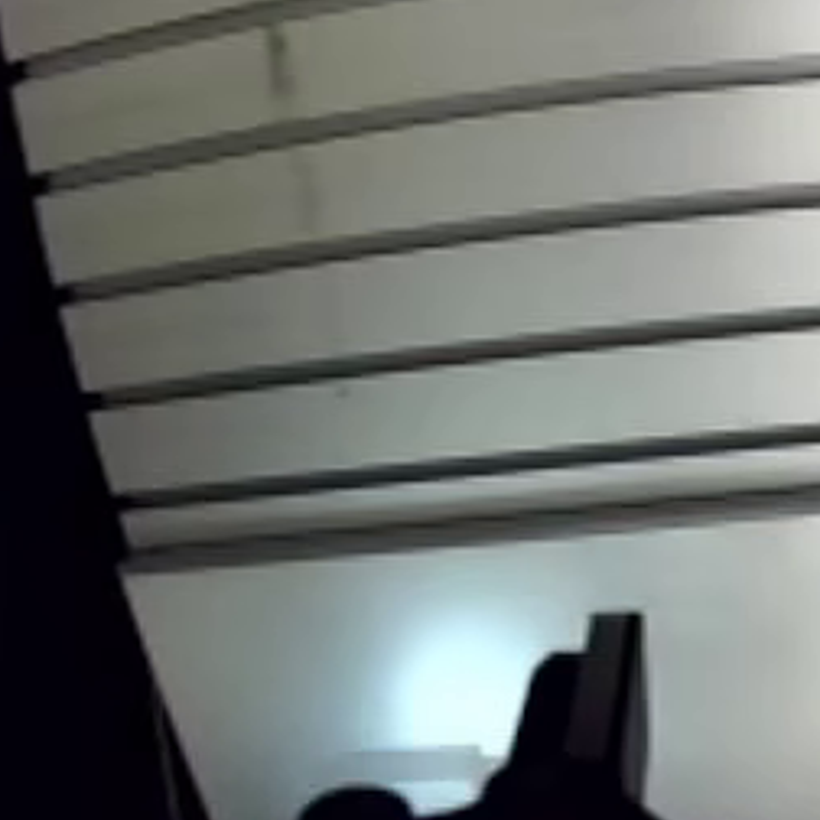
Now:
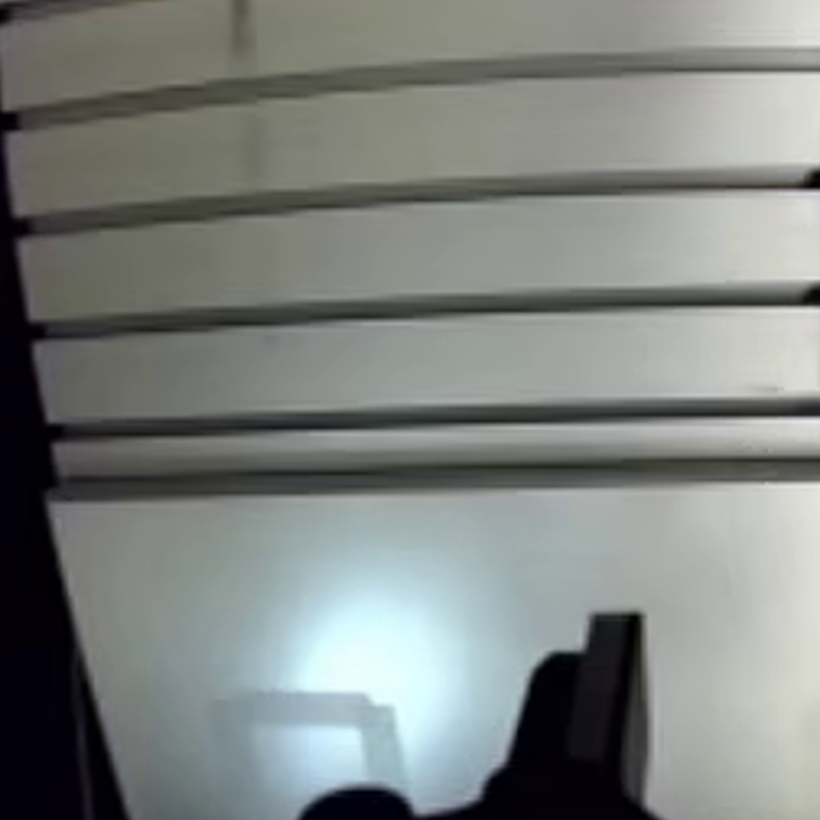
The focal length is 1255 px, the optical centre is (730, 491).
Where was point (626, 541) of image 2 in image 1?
[735, 577]
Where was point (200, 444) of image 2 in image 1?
[276, 505]
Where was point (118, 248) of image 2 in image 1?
[170, 310]
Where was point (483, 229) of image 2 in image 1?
[561, 264]
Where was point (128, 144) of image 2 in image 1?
[169, 200]
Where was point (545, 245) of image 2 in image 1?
[629, 276]
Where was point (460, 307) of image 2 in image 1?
[543, 346]
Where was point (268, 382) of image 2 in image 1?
[344, 437]
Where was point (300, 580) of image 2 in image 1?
[396, 638]
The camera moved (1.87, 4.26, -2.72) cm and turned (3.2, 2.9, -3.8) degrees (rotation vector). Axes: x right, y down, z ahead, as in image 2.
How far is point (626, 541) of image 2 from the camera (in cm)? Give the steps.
Same point in image 1: (735, 577)
Lens distortion: small
With the camera's turn undone = (735, 577) rotated by (-3.2, -2.9, 3.8) degrees = (663, 646)
Parallax in y = 646 - 541 = 105 px
Pixels from centre = 646 - 491 = 155 px
Depth = (focal length * move down - pixels from centre * move ahead) / parallax = (1255 * 4.26 - 155 * (-2.72)) / 105 = (5346.3 - (-421.6)) / 105 = 5767.9 / 105 = 54.9 cm
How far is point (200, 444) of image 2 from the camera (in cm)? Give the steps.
Same point in image 1: (276, 505)
Lens distortion: too large to triangulate
Depth: about 54.2 cm
